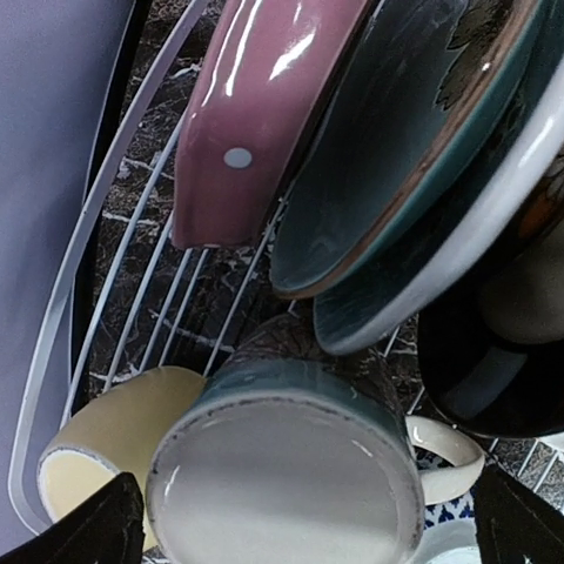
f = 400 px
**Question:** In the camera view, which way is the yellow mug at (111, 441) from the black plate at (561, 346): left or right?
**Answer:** Left.

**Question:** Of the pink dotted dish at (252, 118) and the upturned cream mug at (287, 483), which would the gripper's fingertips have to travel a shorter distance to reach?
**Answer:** The upturned cream mug.

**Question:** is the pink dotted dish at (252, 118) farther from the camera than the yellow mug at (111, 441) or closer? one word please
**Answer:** Closer.

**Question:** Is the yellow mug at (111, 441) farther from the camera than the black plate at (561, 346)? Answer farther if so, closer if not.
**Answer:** Farther.

